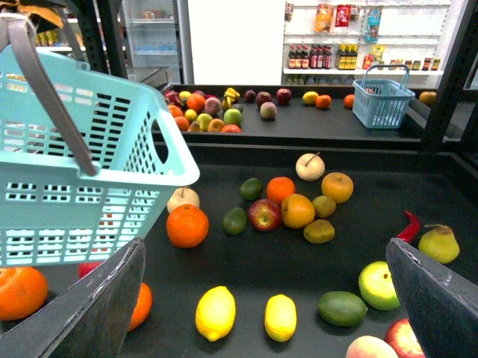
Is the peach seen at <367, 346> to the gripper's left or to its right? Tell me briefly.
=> Right!
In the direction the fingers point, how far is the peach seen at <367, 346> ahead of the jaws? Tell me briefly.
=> About 18cm along the axis.
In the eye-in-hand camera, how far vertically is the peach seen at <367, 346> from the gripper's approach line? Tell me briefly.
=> Estimate: 36cm down.
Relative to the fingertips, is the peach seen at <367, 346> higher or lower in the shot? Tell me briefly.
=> In the shot, the peach seen at <367, 346> appears lower than the fingertips.
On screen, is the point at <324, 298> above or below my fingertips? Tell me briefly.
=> The point at <324, 298> appears below the fingertips in the frame.
